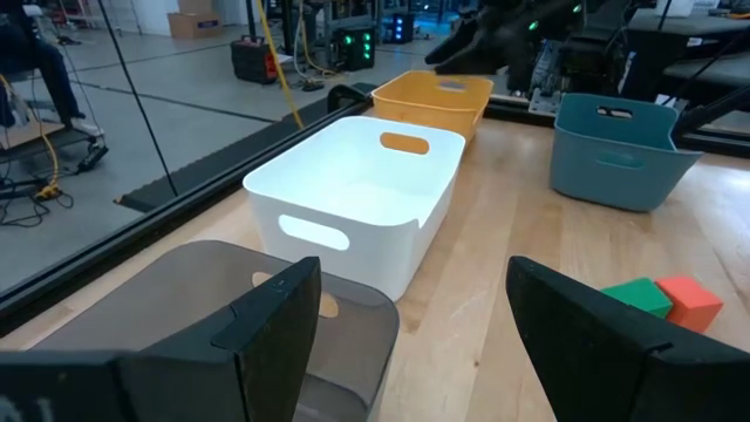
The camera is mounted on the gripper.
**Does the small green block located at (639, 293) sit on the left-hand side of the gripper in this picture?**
no

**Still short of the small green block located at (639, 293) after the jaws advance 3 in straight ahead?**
yes

